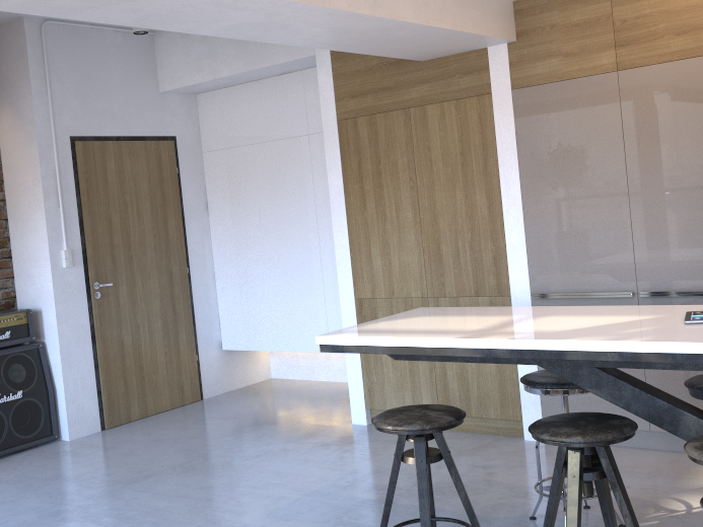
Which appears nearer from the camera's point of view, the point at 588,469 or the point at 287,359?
the point at 588,469

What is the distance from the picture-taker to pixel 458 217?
5.33m

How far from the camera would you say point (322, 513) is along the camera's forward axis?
4295mm

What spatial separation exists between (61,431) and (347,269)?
7.69 ft

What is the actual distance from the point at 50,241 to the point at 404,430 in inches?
147

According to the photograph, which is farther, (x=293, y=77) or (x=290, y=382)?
(x=290, y=382)

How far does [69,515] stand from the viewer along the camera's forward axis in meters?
4.60

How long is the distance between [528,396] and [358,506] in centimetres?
134

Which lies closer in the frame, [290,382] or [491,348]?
[491,348]

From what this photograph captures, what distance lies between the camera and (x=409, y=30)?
14.2 feet

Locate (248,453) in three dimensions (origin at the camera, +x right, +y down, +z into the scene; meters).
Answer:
(-0.63, 1.15, 5.48)

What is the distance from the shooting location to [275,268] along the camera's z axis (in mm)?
6975

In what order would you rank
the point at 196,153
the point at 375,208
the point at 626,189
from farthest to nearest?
the point at 196,153, the point at 375,208, the point at 626,189

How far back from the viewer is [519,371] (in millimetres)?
5201

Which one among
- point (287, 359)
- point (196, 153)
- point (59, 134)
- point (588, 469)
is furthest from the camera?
point (287, 359)

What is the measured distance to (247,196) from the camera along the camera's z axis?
7.07 meters

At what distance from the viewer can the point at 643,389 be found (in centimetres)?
335

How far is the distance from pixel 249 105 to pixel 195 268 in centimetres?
137

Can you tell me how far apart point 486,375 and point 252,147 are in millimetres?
2760

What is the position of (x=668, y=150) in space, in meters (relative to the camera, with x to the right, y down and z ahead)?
(1.59, -0.57, 4.57)

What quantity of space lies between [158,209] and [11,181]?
112 cm

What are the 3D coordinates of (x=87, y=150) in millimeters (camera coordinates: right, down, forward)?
(-1906, -817, 6407)

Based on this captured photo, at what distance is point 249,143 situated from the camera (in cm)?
700
